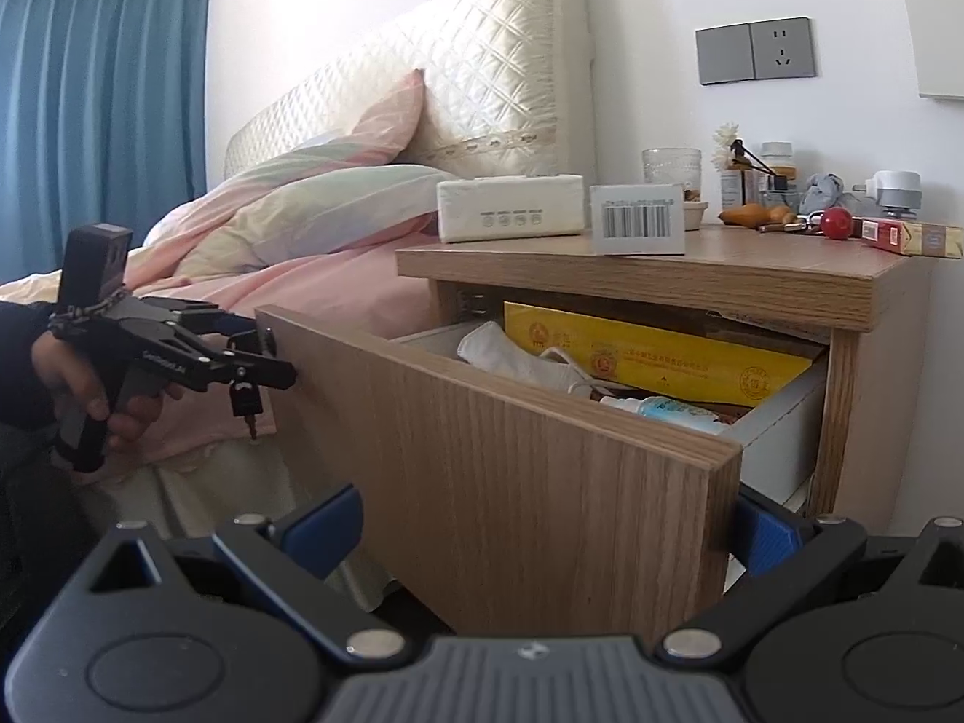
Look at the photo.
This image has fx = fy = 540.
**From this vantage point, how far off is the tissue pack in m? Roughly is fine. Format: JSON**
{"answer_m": 0.48}

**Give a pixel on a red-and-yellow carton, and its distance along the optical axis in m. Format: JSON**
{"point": [913, 238], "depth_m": 0.28}

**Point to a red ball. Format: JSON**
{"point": [836, 223]}

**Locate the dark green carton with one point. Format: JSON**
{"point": null}

